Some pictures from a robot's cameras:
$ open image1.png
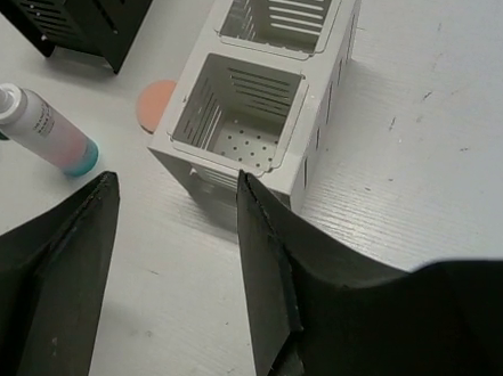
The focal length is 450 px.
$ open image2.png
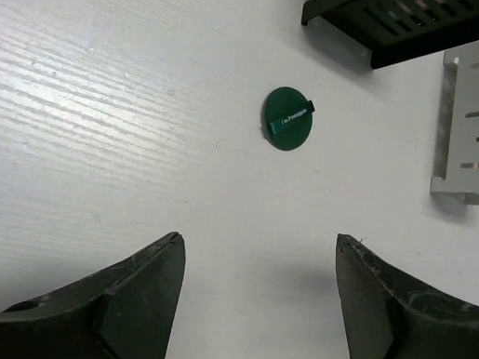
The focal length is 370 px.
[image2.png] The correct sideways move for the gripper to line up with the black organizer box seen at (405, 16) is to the right.
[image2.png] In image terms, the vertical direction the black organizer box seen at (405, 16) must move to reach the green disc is down.
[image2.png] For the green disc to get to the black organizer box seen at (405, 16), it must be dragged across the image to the right.
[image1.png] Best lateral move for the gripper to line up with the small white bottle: left.
